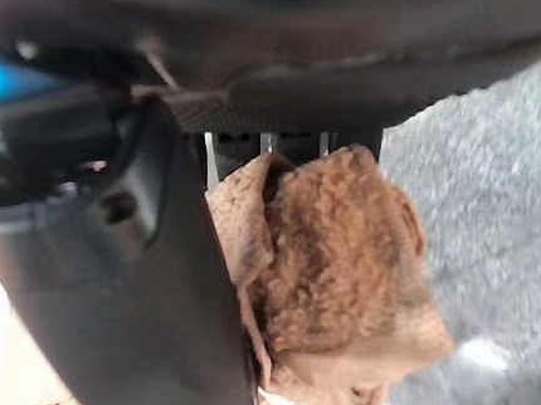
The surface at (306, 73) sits 6.0 cm from the camera.
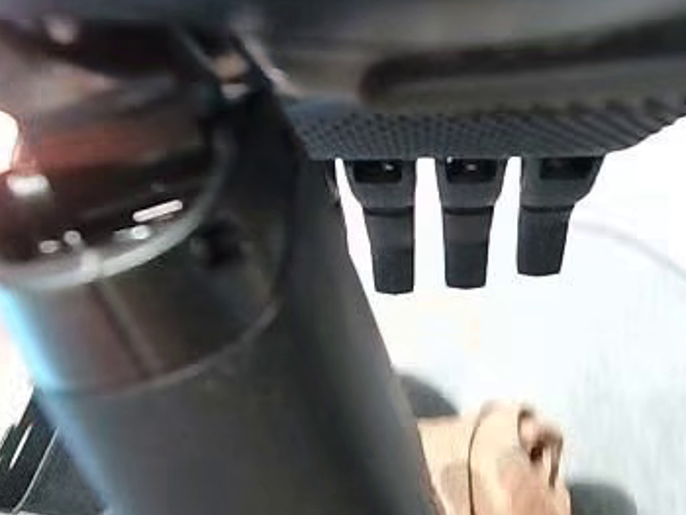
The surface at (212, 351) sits 5.2 cm from the camera.
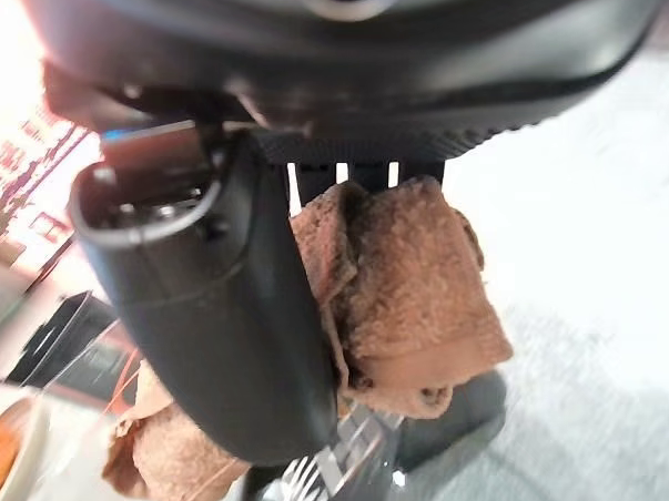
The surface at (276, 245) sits 6.2 cm from the camera.
